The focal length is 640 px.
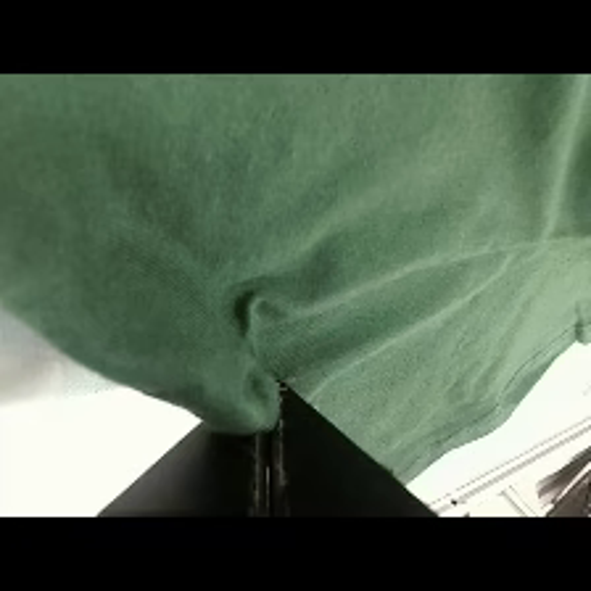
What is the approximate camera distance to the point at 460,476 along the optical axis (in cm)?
40.4

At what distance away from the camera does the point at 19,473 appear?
154mm

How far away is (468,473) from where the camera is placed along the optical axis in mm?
409
